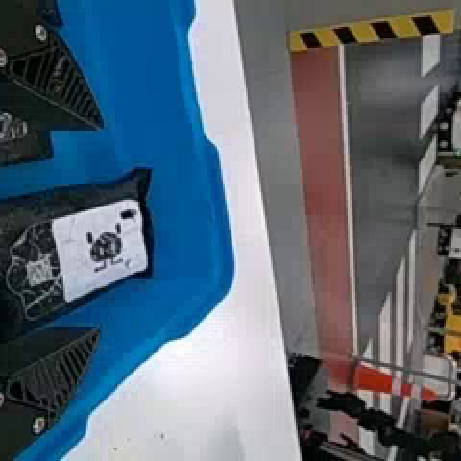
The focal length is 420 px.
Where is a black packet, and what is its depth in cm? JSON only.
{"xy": [41, 248], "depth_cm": 23.9}
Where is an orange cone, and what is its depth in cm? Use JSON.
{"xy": [373, 381], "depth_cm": 391.2}
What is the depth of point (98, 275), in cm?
27.2
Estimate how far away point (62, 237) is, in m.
0.249
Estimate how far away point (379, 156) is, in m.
4.256
